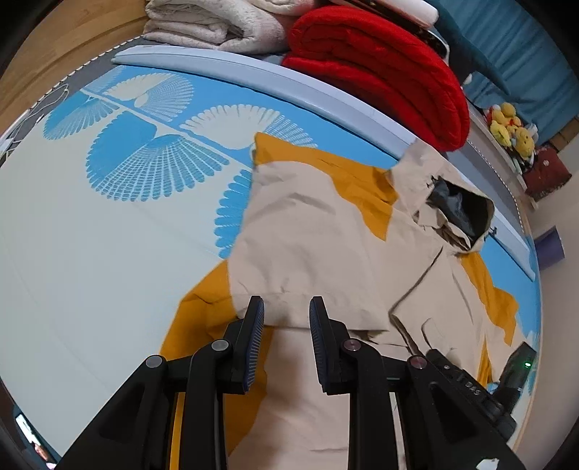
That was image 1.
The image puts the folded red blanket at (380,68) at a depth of 37 cm.
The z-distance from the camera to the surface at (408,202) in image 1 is 31 cm.
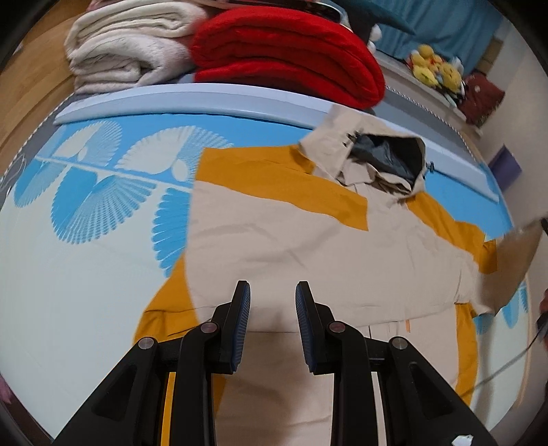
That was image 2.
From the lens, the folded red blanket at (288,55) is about 39 cm away.
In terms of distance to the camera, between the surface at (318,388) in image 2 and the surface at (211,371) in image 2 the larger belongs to the surface at (318,388) in image 2.
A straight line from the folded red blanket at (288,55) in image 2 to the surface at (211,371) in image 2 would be 59 cm long.
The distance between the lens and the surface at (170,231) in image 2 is 27 cm.
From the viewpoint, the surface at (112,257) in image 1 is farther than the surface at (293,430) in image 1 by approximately 3 cm.
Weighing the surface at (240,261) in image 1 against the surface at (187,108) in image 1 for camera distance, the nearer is the surface at (240,261) in image 1.
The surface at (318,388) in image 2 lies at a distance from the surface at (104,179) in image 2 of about 46 cm.
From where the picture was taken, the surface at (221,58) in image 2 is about 41 cm away.
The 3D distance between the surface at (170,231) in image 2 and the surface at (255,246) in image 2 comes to 13 cm.
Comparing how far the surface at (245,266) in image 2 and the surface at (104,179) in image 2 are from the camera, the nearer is the surface at (245,266) in image 2.
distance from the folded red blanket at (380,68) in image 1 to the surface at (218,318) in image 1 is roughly 59 cm
